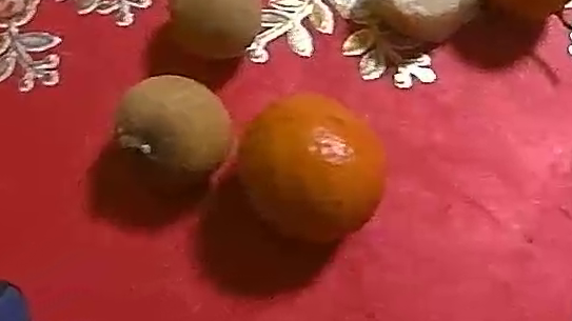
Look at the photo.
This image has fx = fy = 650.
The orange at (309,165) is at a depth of one hundred forty millimetres.
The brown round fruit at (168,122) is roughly twenty-nine millimetres across.
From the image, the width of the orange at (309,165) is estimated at thirty-five millimetres.
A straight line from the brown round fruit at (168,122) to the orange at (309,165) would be thirty-five millimetres long.
